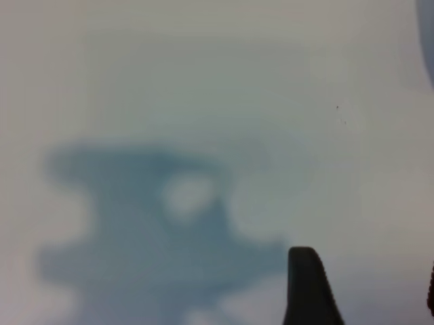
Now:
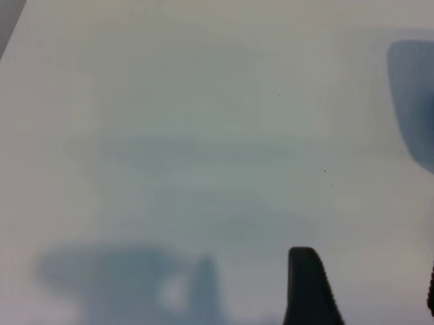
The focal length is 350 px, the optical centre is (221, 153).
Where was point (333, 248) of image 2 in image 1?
[344, 214]
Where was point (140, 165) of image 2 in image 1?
[133, 122]
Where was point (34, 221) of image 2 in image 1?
[21, 185]
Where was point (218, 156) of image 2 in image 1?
[220, 111]
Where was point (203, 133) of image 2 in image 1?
[204, 84]
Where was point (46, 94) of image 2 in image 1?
[20, 36]
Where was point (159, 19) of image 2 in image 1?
out of view
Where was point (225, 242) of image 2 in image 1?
[228, 208]
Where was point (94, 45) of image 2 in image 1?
out of view
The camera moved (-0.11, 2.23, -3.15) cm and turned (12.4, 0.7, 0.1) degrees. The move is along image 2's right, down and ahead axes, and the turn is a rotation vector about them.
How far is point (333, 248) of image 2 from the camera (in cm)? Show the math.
Match in image 1: (344, 214)
Lens distortion: small
With the camera's turn undone = (344, 214) rotated by (-12.4, -0.7, -0.1) degrees = (347, 296)
Parallax in y = 296 - 248 = 48 px
Pixels from centre = 296 - 153 = 143 px
Depth = (focal length × move down - pixels from centre × move ahead) / parallax = (350 × 2.23 - 143 × (-3.15)) / 48 = (780.5 - (-450.45)) / 48 = 1230.95 / 48 = 25.6 cm
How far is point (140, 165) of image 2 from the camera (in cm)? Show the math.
Match in image 1: (133, 122)
Lens distortion: small
With the camera's turn undone = (133, 122) rotated by (-12.4, -0.7, -0.1) degrees = (128, 198)
Parallax in y = 198 - 165 = 33 px
Pixels from centre = 198 - 153 = 45 px
Depth = (focal length × move down - pixels from centre × move ahead) / parallax = (350 × 2.23 - 45 × (-3.15)) / 33 = (780.5 - (-141.75)) / 33 = 922.25 / 33 = 27.9 cm
